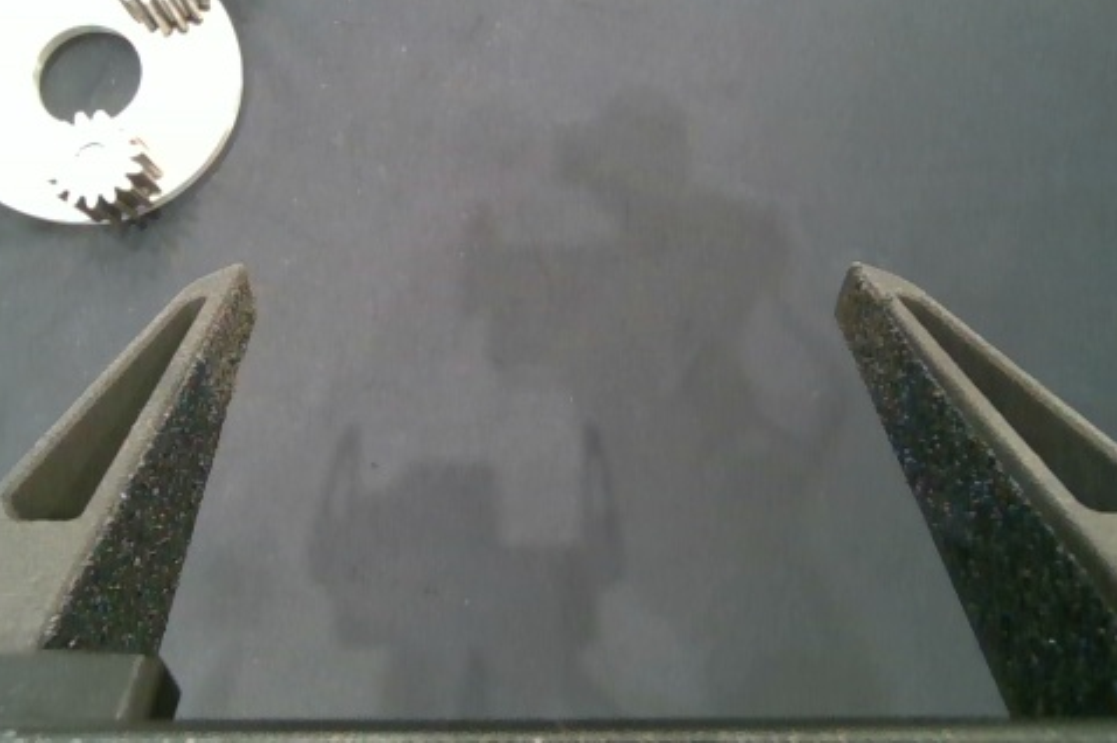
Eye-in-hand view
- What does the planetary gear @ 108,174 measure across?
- 4 cm.
